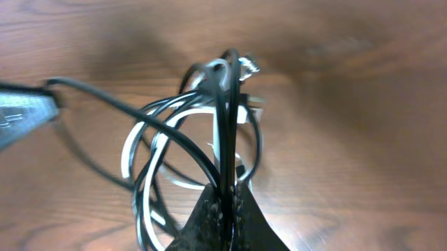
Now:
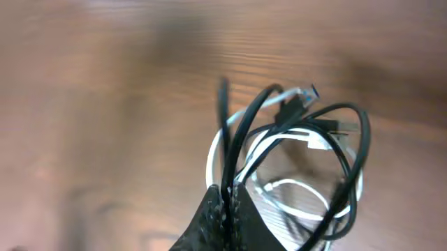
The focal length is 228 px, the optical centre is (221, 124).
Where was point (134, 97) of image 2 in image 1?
hidden
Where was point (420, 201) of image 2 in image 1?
[286, 130]
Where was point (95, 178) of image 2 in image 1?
[18, 205]
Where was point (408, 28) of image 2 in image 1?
[256, 16]
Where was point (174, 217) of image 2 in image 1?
[111, 210]
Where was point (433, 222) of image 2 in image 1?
[296, 141]
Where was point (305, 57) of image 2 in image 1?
[194, 47]
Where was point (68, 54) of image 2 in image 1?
out of view
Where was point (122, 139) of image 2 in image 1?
[43, 156]
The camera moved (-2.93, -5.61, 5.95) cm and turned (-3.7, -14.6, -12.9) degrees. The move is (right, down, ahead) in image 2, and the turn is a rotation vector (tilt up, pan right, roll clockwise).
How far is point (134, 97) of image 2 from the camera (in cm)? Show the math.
In image 1: hidden, so can't triangulate
Estimated depth ≈ 40.5 cm
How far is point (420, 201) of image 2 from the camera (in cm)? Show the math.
In image 1: (286, 130)
Lens distortion: small
Corrected for the turn = (286, 130) rotated by (3.7, 14.6, 12.9) degrees = (353, 138)
Parallax in x = 353 − 420 = -67 px
Pixels from centre = 353 − 221 = 132 px
Depth = (focal length × move right − pixels from centre × move ahead) / parallax = (228 × (-2.93) − 132 × 5.95) / (-67) = (-668.04 − 785.4) / (-67) = -1453.44 / (-67) = 21.7 cm
